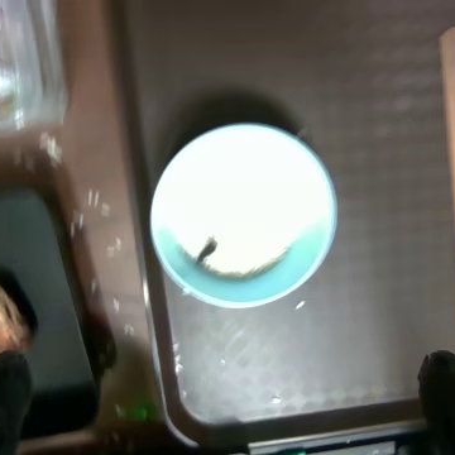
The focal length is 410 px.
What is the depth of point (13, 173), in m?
0.300
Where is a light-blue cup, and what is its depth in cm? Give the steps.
Pixel: (248, 291)
Endpoints: (151, 216), (335, 216)
Size in pixels = 335 − 151 = 184 px
Actual size ≈ 12.7 cm
Depth = focal length × actual size ÷ size in pixels = 410 × 12.7 ÷ 184 = 28.3 cm
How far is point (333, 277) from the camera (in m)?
0.332
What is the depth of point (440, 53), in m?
0.301
